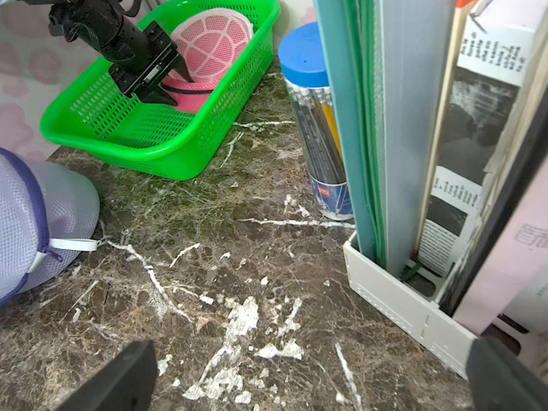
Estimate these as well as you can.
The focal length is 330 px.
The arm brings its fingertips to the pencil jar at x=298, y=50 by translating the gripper 0.3 inches to the left, 2.1 inches up and 8.4 inches forward.
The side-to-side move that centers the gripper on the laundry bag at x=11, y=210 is 12.9 inches to the left.
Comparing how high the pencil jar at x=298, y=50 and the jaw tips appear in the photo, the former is higher.
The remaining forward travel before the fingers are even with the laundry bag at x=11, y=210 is 9.3 inches.
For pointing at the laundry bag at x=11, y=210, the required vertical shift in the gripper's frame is down.
